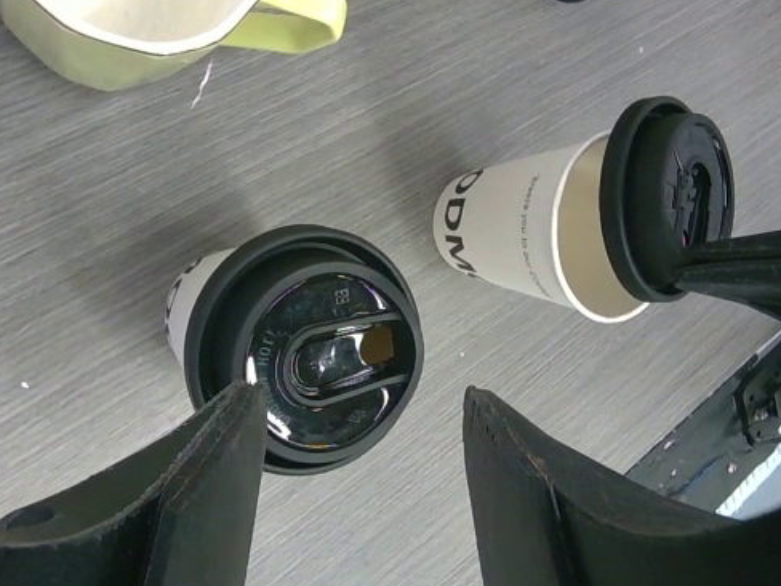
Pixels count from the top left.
Question: What is the forward (approach-axis) distance from the jaw tips to the yellow mug near (x=116, y=8)? Tell me briefly.
Answer: 0.191 m or so.

Question: What is the forward (approach-axis) distance from the jaw tips to the paper cup near (x=519, y=224)? Tell me briefly.
Answer: 0.137 m or so.

Question: What is the forward (approach-axis) distance from the jaw tips to the black lid near (x=304, y=314)? Tell me briefly.
Answer: 0.050 m or so.

Question: Is the arm lined up on the black lid near (x=304, y=314), give or take 0.015 m? Yes or no?
Answer: No

